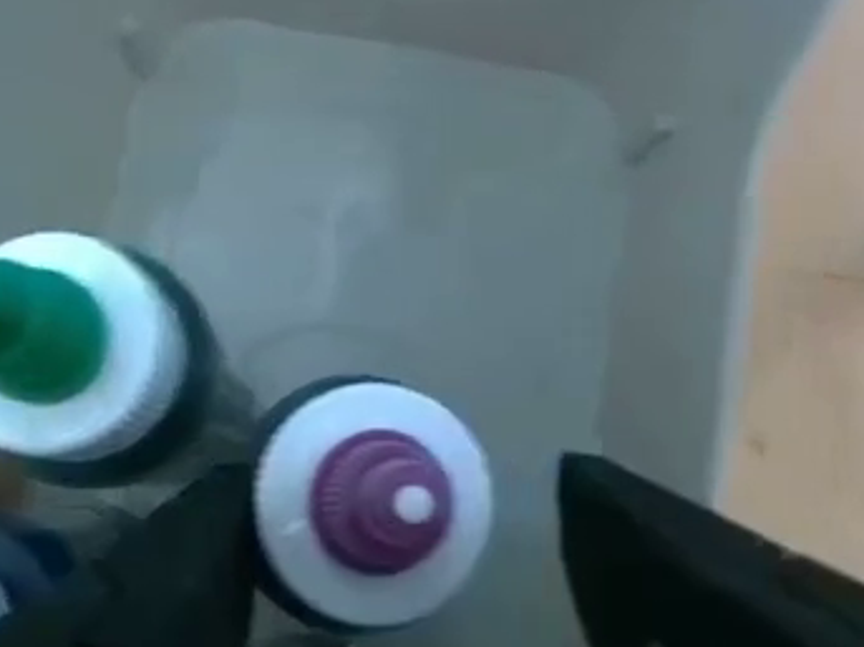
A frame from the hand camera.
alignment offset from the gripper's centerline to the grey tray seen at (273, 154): 2.4 cm left; 2.9 cm up
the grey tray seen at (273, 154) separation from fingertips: 11.4 cm
